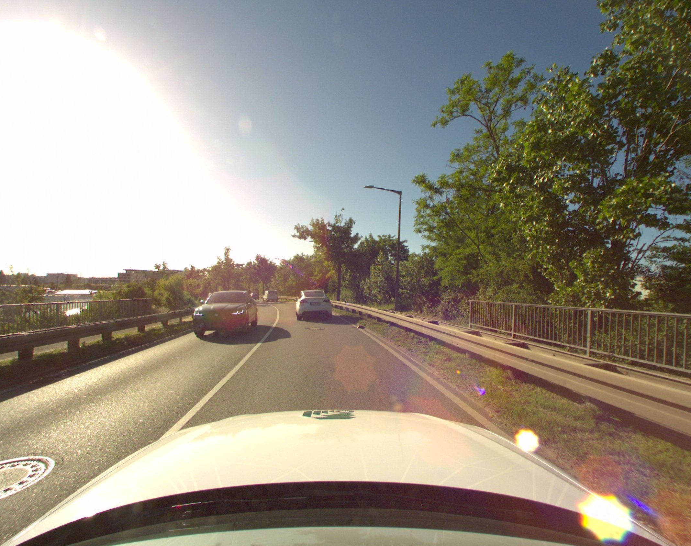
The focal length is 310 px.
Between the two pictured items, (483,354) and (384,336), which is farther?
(384,336)

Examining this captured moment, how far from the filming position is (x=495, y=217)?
14666 millimetres

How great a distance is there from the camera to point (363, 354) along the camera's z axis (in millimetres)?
7322

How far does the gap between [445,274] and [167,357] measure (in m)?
12.4

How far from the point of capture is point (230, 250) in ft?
191

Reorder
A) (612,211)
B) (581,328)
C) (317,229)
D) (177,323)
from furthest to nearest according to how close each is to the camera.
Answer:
(317,229) > (177,323) > (581,328) > (612,211)

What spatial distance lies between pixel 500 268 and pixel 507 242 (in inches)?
47.4

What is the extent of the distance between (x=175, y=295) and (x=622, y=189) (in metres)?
27.4

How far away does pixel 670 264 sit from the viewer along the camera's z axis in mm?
11825

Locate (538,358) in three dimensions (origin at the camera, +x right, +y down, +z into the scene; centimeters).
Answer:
(224, 100, 380)

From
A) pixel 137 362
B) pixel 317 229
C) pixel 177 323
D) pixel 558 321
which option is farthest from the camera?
pixel 317 229

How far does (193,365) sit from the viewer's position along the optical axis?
21.2 ft

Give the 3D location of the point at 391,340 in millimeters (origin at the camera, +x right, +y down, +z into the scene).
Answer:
(1278, 1952, 9110)

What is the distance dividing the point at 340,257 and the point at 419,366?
22.6 m

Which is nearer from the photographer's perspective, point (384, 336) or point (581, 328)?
point (581, 328)

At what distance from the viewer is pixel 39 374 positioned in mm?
5613

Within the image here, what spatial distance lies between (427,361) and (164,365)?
18.1 feet

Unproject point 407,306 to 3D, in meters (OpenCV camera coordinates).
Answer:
(4.29, 2.36, 22.48)

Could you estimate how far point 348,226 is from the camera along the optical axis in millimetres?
26975

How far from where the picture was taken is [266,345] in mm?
8853

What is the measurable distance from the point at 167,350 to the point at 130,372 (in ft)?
7.29

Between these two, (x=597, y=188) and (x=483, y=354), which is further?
(x=597, y=188)

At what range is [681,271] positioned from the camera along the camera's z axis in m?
11.3
